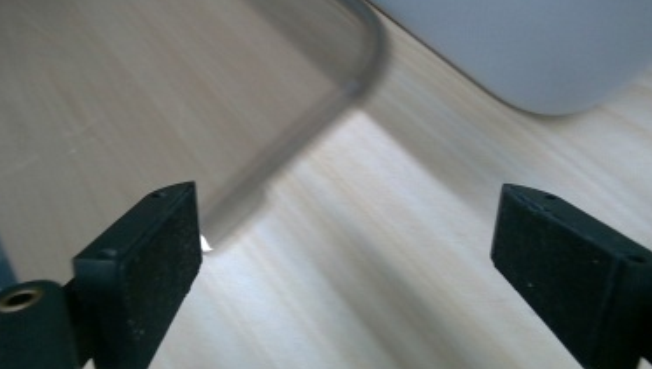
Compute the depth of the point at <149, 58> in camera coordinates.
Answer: About 21.1 cm
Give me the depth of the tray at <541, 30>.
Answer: About 11.9 cm
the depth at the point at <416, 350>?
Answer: About 14.5 cm
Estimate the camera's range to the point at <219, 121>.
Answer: About 19.0 cm
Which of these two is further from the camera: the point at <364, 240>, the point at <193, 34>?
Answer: The point at <193, 34>
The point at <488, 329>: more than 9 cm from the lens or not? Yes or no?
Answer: Yes
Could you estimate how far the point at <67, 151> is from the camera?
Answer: About 20.1 cm
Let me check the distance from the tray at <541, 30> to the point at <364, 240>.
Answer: About 9.7 cm
